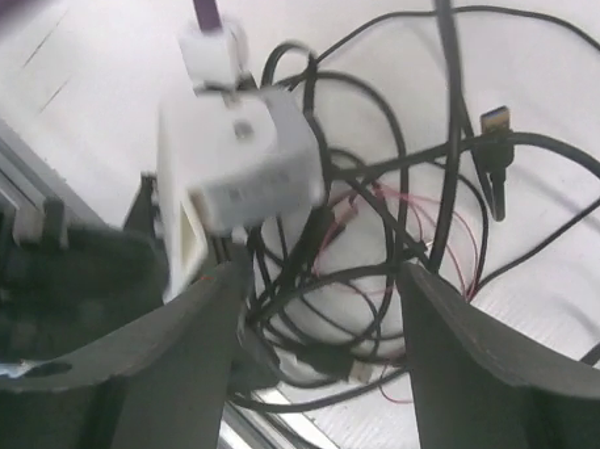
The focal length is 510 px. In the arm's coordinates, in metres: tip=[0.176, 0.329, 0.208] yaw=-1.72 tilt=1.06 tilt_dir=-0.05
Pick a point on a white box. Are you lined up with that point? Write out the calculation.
White box: at (238, 171)
Spot straight below the gripper: (374, 293)
Gap right in the picture ≈ -0.023 m
Gap up in the picture ≈ 0.032 m
Picture right, in the arm's axes = (cos(yaw), sin(yaw)) = (cos(-1.72), sin(-1.72)) = (-0.149, -0.989)
Picture up, in the arm's axes = (-sin(yaw), cos(yaw)) = (0.989, -0.149)
Move = gap right · picture right + gap up · picture up = -0.023 · (-0.149, -0.989) + 0.032 · (0.989, -0.149) = (0.035, 0.018) m
New position = tip + move = (0.176, 0.329) + (0.035, 0.018) = (0.211, 0.347) m
Length of the move = √(0.035² + 0.018²) = 0.039 m
Lined up (within 0.02 m)? 0.039 ≥ 0.02, so no
